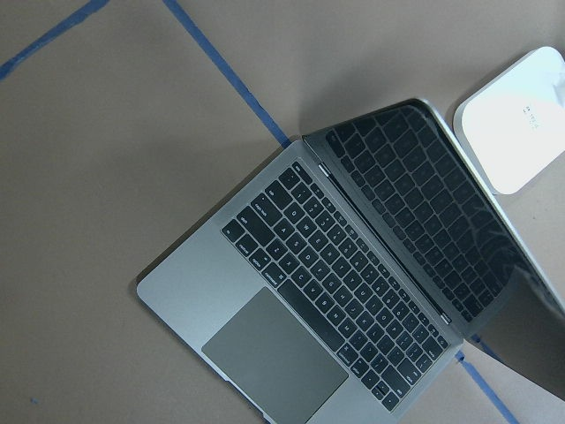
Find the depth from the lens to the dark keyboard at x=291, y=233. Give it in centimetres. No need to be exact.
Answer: 41 centimetres.
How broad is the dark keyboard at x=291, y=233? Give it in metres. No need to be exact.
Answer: 0.10 metres.
